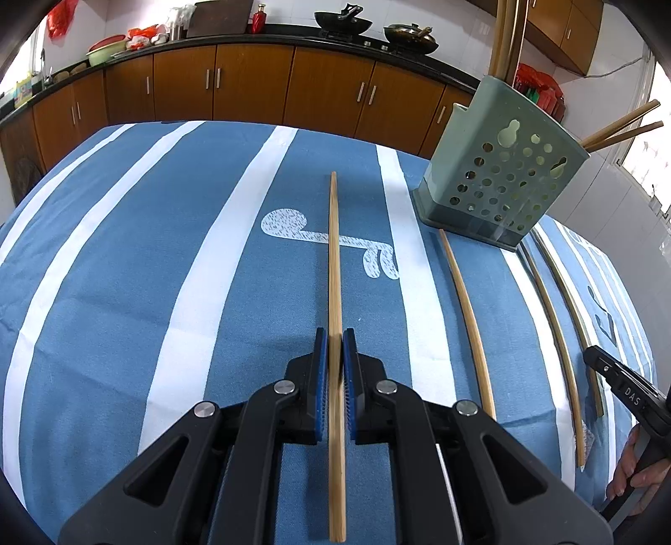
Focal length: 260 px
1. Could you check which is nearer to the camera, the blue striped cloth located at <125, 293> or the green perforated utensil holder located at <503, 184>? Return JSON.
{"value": "blue striped cloth"}
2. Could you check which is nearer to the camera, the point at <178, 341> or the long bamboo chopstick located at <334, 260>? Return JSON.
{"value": "point at <178, 341>"}
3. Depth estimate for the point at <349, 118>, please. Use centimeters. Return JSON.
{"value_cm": 113.1}
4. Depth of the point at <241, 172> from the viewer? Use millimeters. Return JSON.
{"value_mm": 208}
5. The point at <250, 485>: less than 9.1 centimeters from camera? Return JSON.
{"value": true}
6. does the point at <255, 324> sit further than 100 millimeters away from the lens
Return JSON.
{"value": true}
